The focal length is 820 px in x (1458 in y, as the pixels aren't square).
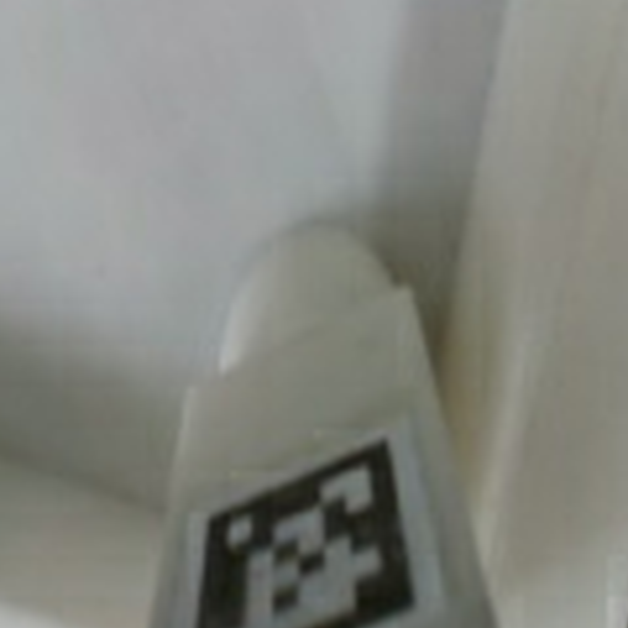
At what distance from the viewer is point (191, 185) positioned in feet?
0.426

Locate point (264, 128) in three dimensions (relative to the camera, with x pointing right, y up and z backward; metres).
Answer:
(-0.008, 0.016, -0.129)

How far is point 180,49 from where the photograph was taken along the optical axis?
0.126 meters

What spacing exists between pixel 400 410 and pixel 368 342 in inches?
0.53

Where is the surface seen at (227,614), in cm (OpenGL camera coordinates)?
(-0.8, -1.5, -7.5)

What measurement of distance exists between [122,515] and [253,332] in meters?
0.032

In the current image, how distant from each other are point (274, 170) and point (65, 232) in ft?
0.109

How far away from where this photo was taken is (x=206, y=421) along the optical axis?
101 mm

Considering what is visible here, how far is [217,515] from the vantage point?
87 millimetres

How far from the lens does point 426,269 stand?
13.3 cm

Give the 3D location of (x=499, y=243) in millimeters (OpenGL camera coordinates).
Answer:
(26, 6, -115)

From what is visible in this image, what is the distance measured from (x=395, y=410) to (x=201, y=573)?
0.023 m

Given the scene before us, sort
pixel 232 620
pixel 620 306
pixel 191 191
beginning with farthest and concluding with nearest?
pixel 191 191
pixel 620 306
pixel 232 620

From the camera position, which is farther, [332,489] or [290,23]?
[290,23]

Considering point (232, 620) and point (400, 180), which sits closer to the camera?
point (232, 620)

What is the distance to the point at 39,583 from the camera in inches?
4.61

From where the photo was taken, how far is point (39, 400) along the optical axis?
135 millimetres

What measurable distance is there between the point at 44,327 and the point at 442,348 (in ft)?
0.211

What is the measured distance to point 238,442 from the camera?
9.5cm

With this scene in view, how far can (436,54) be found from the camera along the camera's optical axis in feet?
0.418

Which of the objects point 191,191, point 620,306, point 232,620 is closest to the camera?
point 232,620

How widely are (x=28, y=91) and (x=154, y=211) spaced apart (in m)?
0.021

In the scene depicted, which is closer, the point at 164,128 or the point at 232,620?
the point at 232,620
